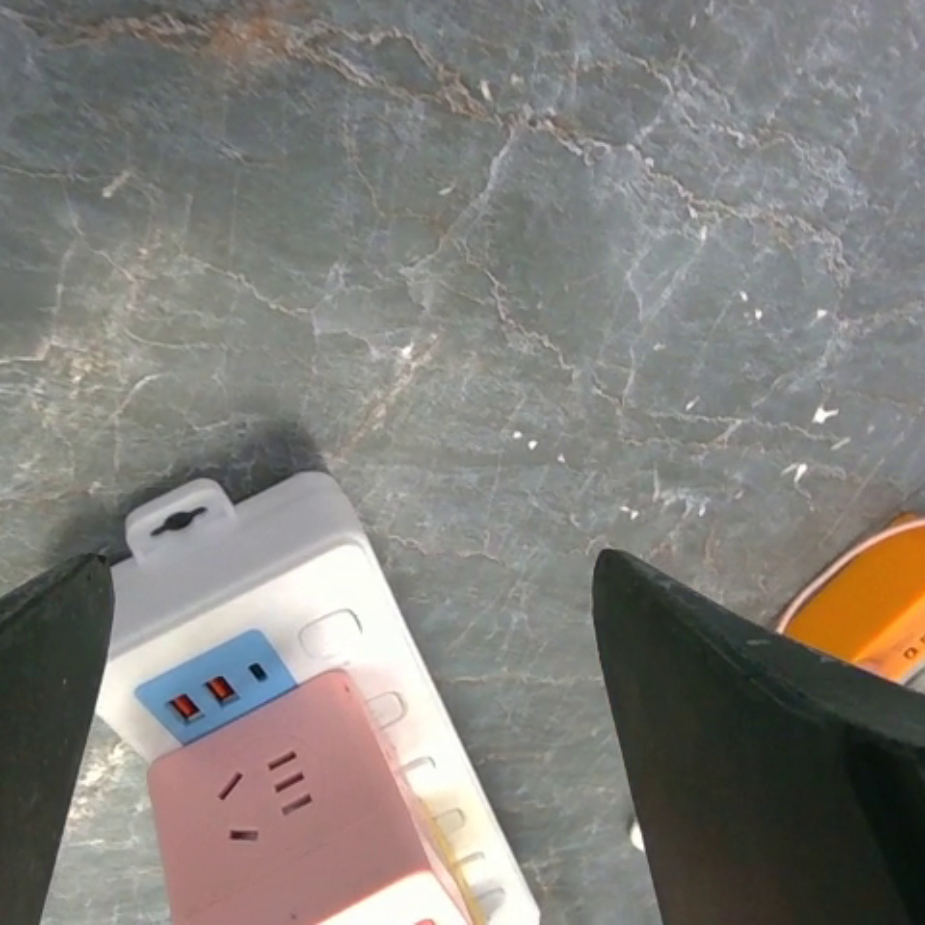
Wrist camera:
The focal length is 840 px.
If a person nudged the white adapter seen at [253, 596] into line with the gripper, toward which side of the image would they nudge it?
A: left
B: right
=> B
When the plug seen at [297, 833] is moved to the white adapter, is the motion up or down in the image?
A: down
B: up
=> B
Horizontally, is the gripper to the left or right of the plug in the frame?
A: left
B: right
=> B
